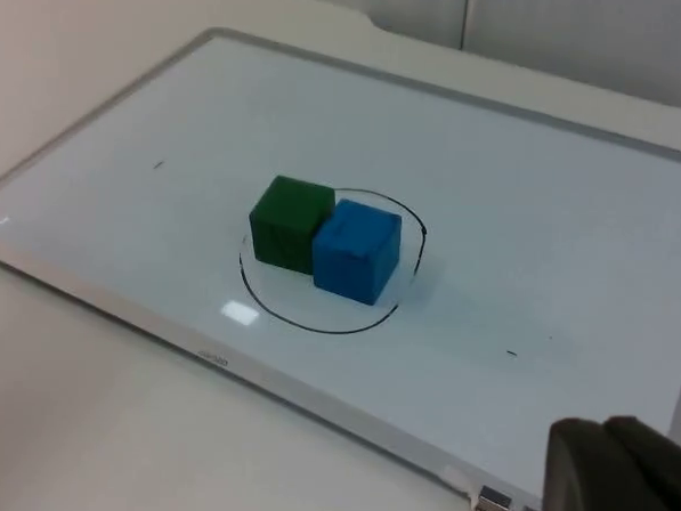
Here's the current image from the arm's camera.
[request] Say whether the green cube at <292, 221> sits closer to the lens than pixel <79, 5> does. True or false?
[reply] True.
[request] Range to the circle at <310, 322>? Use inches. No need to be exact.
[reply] Around 19 inches.
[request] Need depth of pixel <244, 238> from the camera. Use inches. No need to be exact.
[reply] Around 22 inches.
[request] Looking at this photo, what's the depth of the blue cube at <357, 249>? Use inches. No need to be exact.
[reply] Around 18 inches.
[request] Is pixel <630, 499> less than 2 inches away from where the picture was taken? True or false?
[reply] False.
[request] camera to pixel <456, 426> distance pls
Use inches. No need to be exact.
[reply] Around 17 inches.
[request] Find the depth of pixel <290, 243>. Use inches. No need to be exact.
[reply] Around 19 inches.
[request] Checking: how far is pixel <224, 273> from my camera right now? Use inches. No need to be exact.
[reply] Around 21 inches.
